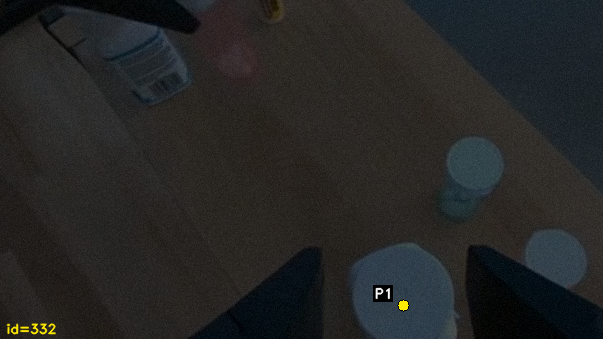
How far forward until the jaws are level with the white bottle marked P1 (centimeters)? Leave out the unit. 6.9
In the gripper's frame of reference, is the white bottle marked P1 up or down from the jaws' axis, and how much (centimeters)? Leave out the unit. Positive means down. 5.7
